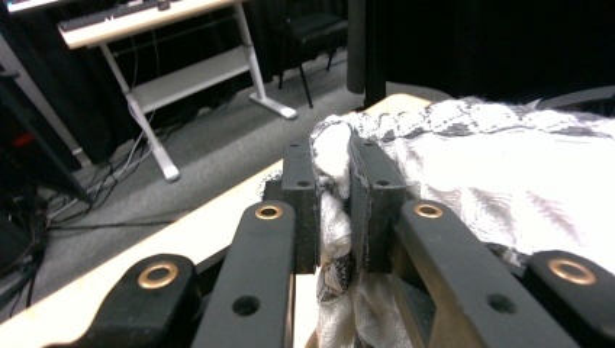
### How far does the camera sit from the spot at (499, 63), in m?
1.064 metres

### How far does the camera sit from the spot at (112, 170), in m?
1.769 metres

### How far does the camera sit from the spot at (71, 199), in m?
1.595 metres

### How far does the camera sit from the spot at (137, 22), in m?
1.267 metres

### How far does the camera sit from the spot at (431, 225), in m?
0.068 metres

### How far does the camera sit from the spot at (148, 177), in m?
1.695 metres

